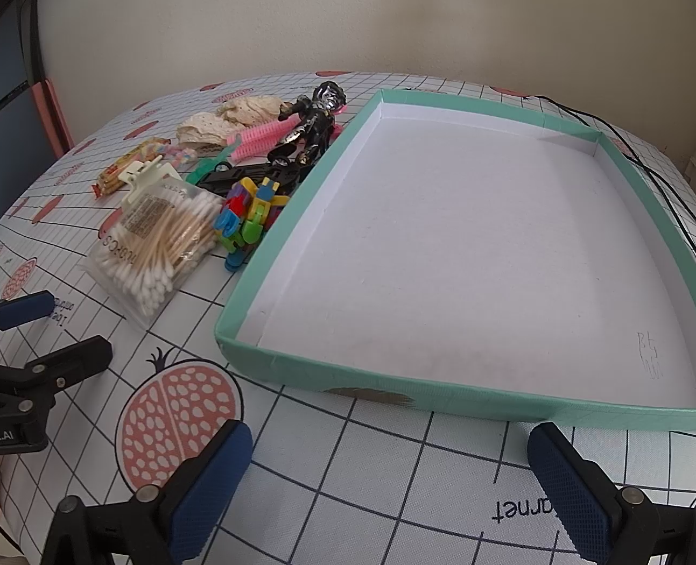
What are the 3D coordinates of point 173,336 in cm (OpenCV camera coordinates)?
(-9.0, 2.4, 15.1)

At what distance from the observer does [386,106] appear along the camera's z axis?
30.3cm

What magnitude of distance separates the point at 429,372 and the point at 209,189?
0.556 feet

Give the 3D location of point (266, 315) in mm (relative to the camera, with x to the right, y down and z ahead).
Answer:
(-37, 14, 145)

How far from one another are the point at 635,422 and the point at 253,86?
65.9 centimetres

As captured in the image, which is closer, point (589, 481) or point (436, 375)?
point (589, 481)

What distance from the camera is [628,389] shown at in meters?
0.103

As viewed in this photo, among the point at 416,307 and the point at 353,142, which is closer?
the point at 416,307

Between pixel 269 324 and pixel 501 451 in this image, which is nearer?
pixel 501 451

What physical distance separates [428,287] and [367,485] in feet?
0.301

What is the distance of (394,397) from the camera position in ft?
0.357

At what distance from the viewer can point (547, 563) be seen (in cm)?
6.6

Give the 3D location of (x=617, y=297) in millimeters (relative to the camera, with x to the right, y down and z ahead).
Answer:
(146, 3, 137)

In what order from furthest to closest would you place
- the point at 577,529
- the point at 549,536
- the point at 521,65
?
the point at 521,65 → the point at 549,536 → the point at 577,529

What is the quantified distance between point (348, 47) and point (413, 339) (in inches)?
24.48

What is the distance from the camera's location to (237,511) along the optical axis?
0.094m

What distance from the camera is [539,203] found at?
0.195 meters

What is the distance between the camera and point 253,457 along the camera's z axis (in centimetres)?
10.8

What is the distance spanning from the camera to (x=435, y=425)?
110 mm

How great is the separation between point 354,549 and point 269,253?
12.1 cm

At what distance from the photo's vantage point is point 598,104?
0.384 meters

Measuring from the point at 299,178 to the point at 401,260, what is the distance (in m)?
0.086

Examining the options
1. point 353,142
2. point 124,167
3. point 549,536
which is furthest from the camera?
point 124,167
